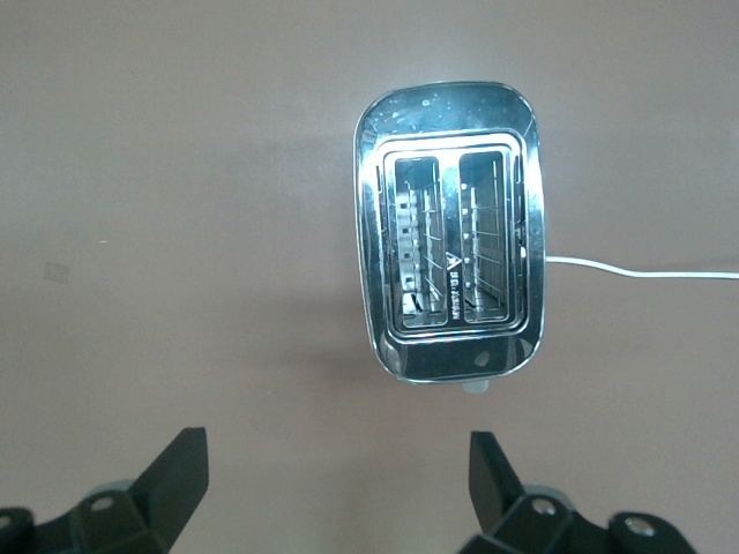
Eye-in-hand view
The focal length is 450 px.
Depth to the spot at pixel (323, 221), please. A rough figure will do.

The camera is 547 mm from the spot at pixel (323, 221).

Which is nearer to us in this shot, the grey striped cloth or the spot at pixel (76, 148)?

This photo doesn't show any grey striped cloth.

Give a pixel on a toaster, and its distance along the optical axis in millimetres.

(450, 231), 370 mm

